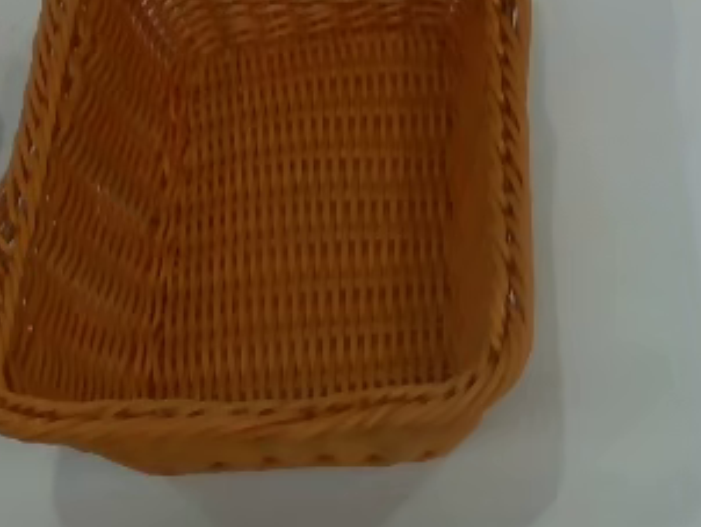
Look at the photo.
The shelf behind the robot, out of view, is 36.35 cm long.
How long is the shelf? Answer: 36.35 cm
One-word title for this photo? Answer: Basket
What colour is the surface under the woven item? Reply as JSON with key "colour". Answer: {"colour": "white"}
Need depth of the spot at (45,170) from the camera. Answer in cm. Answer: 52.3 centimetres
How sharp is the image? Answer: Slightly soft and blurry
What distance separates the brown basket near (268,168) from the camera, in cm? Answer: 59.9 centimetres
